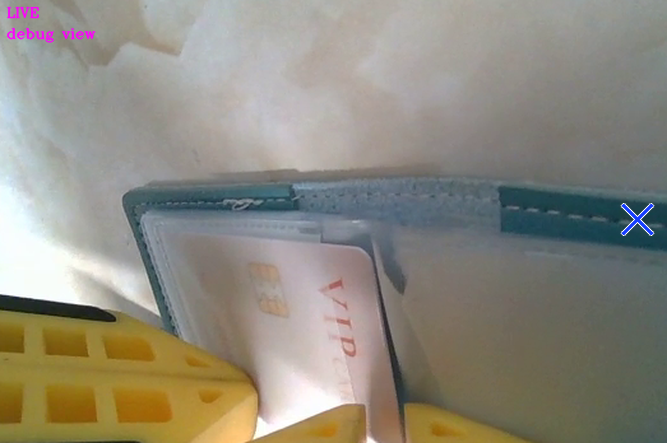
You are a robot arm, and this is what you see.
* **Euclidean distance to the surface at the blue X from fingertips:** 6 cm
